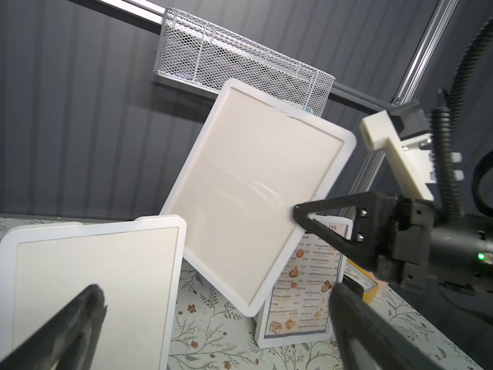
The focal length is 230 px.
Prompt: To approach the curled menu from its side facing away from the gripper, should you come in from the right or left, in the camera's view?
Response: Right

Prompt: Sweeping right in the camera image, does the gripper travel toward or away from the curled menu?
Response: Toward

